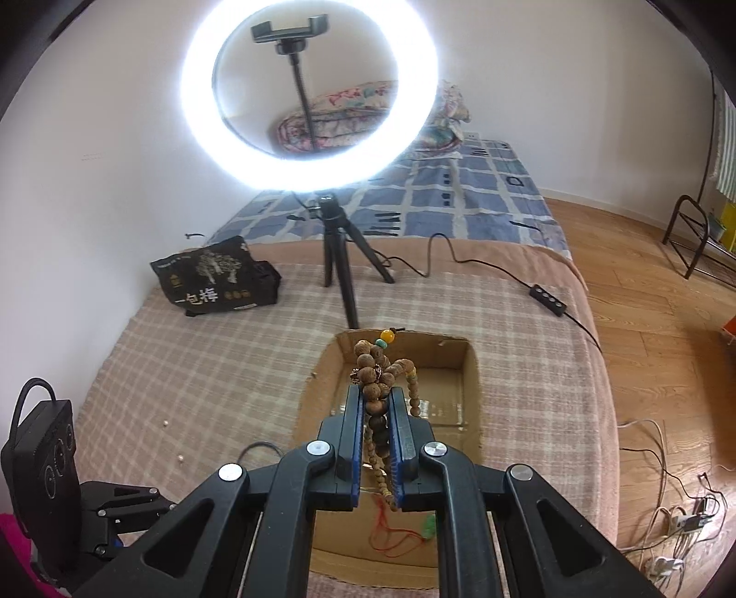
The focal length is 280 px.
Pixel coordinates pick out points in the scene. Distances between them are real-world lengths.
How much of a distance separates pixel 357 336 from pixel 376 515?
8.14 inches

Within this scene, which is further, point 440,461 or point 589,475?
point 589,475

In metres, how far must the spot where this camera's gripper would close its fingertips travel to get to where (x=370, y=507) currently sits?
0.199

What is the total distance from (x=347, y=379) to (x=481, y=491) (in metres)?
0.305

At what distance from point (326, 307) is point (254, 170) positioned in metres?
0.252

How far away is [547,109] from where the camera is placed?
0.933m

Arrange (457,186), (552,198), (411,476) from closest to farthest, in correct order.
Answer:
1. (411,476)
2. (457,186)
3. (552,198)

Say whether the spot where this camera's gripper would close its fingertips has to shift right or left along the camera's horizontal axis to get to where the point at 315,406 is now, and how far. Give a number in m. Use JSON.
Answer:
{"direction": "left", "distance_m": 0.062}

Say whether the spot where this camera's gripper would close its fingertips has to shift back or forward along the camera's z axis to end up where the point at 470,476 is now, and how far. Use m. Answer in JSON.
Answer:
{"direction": "back", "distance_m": 0.066}

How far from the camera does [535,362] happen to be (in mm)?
334

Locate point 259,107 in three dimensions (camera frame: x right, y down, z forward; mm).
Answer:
(-448, -854, 839)

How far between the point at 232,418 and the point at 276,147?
1132 mm

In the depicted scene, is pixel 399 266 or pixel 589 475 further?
pixel 399 266

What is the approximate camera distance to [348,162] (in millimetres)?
264

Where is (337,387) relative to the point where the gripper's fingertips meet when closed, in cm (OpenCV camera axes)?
(-4.3, 4.9, 22.0)

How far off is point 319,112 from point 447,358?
102.3cm

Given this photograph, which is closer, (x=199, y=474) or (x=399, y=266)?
(x=199, y=474)

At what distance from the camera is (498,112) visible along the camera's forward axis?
105.5 cm

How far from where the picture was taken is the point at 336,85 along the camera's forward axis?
3.627 ft

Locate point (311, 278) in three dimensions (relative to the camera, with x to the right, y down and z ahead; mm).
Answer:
(-111, -77, 521)

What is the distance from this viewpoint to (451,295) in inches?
17.31

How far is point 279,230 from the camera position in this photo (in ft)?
2.296

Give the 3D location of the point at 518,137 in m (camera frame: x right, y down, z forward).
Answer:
(0.788, -0.967, 1.123)

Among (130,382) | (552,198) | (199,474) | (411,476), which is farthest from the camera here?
(552,198)

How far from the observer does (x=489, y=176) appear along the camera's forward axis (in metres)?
0.811

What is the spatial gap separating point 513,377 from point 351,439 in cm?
31.2

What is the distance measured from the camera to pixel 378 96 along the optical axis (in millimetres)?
783
